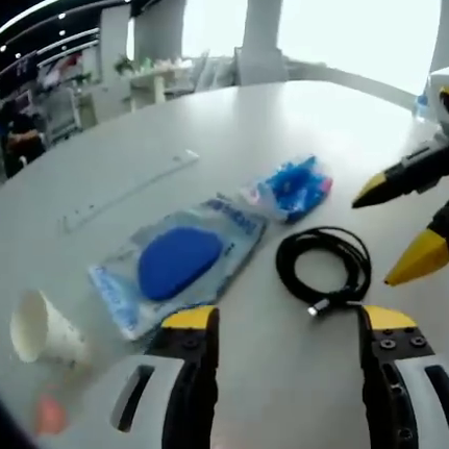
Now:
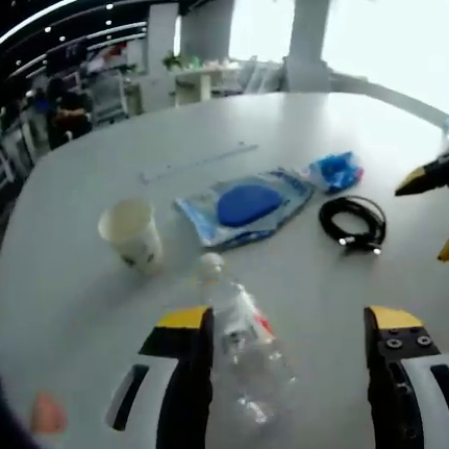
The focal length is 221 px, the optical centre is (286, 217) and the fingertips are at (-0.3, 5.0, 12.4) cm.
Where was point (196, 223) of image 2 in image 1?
[112, 305]
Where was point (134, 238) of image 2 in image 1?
[45, 350]
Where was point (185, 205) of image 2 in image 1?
[99, 275]
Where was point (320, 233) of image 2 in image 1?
[280, 291]
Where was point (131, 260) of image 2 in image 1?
[57, 360]
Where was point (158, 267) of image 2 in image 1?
[87, 367]
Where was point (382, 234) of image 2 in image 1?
[367, 280]
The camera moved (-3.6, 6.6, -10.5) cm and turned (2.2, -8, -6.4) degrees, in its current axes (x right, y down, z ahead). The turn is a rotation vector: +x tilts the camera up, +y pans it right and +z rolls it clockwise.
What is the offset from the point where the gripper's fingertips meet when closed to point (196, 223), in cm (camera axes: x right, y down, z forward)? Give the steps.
In image 1: (112, 305)
Lens distortion: too large to triangulate
Depth ≈ 27.5 cm
Right of the camera ≈ -11.9 cm
Down from the camera ≈ 0.8 cm
Offset = (right, down, depth) - fingertips = (-11.9, 0.8, 27.5) - (-0.3, 5.0, 12.4) = (-11.6, -4.2, 15.1) cm
If I closed now, would that point be between the fingertips? no
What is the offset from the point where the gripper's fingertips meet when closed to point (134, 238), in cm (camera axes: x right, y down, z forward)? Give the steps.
In image 1: (45, 350)
Lens distortion: too large to triangulate
Depth ≈ 18.2 cm
Right of the camera ≈ -15.1 cm
Down from the camera ≈ 2.1 cm
Offset = (right, down, depth) - fingertips = (-15.1, 2.1, 18.2) - (-0.3, 5.0, 12.4) = (-14.8, -2.9, 5.8) cm
If I closed now, would that point be between the fingertips? no
